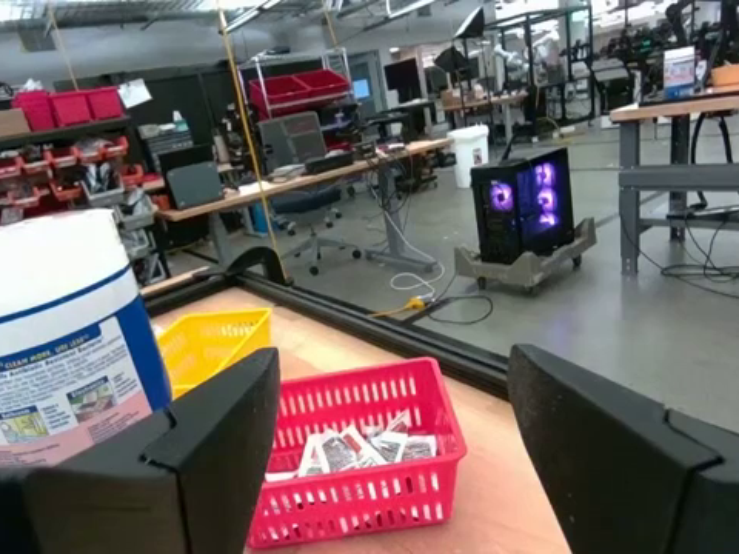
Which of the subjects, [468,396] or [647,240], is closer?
[468,396]

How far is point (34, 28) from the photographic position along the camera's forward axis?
3896 millimetres

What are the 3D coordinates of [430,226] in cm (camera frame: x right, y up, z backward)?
(45.6, 37.8, -382.4)

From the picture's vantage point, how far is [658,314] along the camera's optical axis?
210.1 cm

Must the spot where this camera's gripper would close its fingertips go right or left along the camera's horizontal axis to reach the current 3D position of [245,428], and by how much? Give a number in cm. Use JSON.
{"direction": "left", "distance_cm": 2.5}

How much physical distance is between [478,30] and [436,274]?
2.63 metres

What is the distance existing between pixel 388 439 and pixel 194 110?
13.276 feet

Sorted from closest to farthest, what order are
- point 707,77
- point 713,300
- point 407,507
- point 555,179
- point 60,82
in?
point 407,507 < point 707,77 < point 713,300 < point 555,179 < point 60,82

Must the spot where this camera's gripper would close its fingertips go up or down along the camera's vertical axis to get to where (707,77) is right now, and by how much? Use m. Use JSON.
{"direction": "up", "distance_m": 0.686}

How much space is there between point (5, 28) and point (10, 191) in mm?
3119

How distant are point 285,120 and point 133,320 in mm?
2580

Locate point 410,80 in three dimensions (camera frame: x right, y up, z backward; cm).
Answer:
(36.1, 176.3, -451.1)

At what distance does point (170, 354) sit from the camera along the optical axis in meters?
0.52

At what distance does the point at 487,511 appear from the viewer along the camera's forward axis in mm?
316

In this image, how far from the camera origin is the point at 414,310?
2546 millimetres

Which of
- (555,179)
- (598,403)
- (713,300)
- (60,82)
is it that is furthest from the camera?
(60,82)

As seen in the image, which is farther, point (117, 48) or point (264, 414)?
point (117, 48)

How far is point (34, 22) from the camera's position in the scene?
12.765 ft

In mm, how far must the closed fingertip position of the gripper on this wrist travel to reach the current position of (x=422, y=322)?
2324

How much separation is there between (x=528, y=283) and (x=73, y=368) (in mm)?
2529

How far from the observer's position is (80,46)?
400.2cm

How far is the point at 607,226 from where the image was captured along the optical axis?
320.2 centimetres

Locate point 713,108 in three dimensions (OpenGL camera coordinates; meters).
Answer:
(1.032, 0.506, -1.545)

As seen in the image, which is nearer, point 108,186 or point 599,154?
point 108,186

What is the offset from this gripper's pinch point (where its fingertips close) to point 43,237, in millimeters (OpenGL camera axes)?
(-152, 37, -107)

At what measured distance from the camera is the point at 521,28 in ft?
14.93

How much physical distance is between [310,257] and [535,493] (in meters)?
3.44
